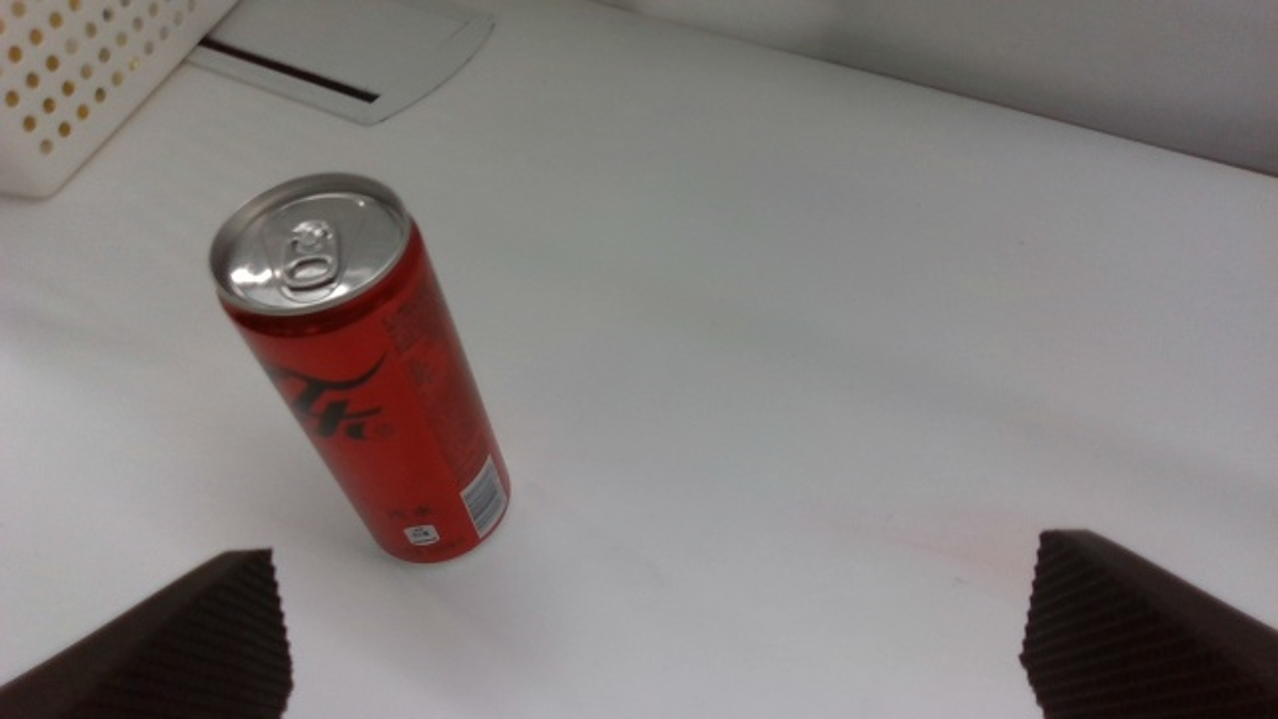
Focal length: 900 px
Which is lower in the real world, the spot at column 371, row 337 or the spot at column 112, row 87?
The spot at column 112, row 87 is lower.

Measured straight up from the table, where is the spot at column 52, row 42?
Its height is 0.075 m.

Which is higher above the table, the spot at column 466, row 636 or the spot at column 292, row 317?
The spot at column 292, row 317 is higher.

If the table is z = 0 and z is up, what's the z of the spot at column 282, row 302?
Its height is 0.153 m.

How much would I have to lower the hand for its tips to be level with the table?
The tips are 0.202 m up.

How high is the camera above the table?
It's 0.315 m up.

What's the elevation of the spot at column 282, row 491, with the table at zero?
Its height is 0.000 m.

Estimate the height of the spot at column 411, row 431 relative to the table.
It's 0.097 m up.

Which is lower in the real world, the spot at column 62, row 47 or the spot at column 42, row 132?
The spot at column 42, row 132 is lower.

